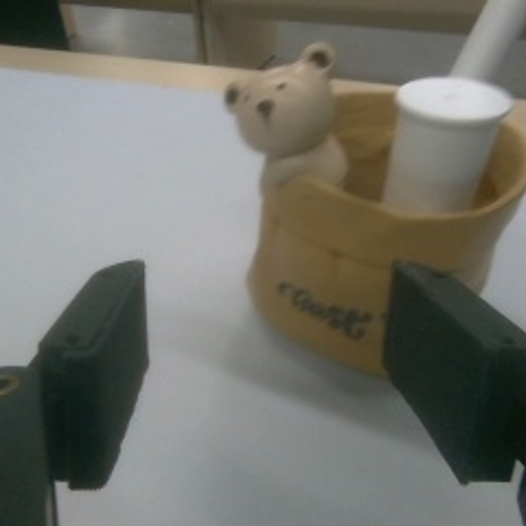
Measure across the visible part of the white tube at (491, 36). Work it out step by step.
Real size ≈ 1.2 cm
Endpoints: (475, 26), (508, 47)
Size in pixels = sqrt((508 - 475)^2 + (47 - 26)^2) = 39 px
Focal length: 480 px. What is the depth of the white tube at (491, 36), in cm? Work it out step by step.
Distance = focal length * real size / size in pixels = 480 * 1.2 / 39 = 14.8 cm
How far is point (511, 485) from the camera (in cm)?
14.3
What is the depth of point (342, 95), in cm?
16.8
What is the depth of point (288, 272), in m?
0.158
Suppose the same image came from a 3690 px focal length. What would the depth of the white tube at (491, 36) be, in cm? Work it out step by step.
Distance = focal length * real size / size in pixels = 3690 * 1.2 / 39 = 113.5 cm
